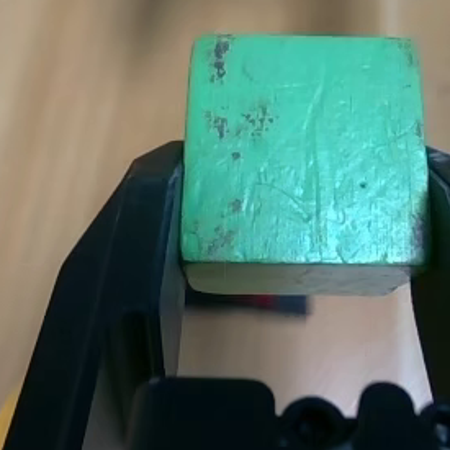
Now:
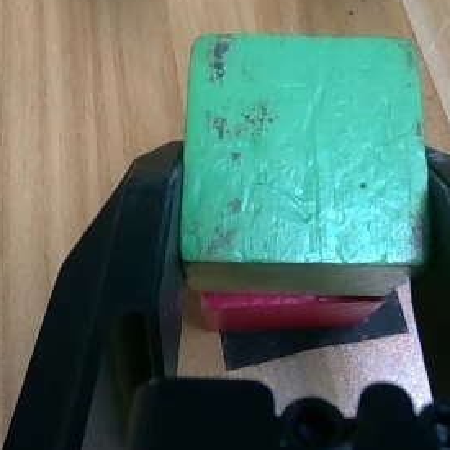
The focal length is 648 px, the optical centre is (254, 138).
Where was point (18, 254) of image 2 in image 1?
[27, 204]
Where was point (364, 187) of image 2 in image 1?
moved
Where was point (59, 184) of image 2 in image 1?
[69, 162]
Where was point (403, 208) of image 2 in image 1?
moved
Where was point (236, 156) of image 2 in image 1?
moved
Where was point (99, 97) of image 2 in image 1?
[116, 106]
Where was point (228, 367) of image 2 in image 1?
hidden
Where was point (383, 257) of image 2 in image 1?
on the gripper
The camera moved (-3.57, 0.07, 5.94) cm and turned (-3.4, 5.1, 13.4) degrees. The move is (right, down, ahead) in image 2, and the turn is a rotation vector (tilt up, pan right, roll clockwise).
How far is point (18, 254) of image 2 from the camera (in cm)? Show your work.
Match in image 1: (27, 204)
Lens distortion: small
Corrected for the turn = (27, 204) rotated by (3.4, -5.1, -13.4) degrees = (-20, 226)
Parallax in x = -20 - 18 = -38 px
Pixels from centre = -20 - 254 = -274 px
Depth = (focal length * move right - pixels from centre * move ahead) / parallax = (648 * (-3.57) - (-274) * 5.94) / (-38) = (-2313.36 - (-1627.56)) / (-38) = -685.8 / (-38) = 18.0 cm
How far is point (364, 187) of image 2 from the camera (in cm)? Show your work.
Match in image 1: it moved, so can't triangulate
Estimated depth ~ 10.1 cm
